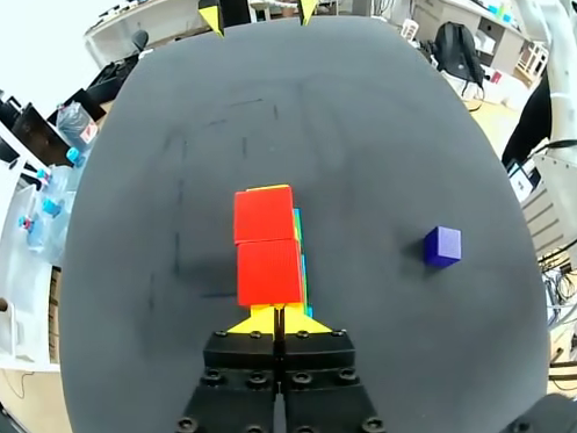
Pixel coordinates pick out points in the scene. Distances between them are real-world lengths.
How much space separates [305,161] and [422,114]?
0.686 feet

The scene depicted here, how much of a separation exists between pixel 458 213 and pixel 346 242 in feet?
0.487

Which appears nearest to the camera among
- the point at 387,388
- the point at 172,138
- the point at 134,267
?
the point at 387,388

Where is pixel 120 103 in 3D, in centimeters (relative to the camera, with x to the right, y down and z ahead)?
(-35.1, -23.8, 38.4)

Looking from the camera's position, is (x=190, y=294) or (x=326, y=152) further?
(x=326, y=152)

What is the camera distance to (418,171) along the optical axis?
0.268 meters

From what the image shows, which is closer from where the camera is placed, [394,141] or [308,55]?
[394,141]

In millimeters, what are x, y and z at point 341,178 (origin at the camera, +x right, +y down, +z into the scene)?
(60, -43, 269)

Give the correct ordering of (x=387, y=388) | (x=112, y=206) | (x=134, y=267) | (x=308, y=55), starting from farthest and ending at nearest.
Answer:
(x=308, y=55)
(x=112, y=206)
(x=134, y=267)
(x=387, y=388)

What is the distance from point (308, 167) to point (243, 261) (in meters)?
0.191

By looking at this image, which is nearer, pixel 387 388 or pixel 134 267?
pixel 387 388

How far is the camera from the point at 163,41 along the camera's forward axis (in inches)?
86.11

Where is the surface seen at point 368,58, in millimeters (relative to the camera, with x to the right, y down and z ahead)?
(156, -301, 379)

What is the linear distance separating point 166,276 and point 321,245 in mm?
165

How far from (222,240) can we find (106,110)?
7.535 feet

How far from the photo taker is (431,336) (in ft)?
0.626

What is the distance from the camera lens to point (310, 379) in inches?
2.49

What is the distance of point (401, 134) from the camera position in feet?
0.966

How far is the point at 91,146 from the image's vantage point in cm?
140.3

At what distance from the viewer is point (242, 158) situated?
0.949 ft

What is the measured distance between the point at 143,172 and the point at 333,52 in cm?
39.8

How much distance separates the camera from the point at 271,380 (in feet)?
0.213

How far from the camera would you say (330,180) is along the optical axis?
269 mm
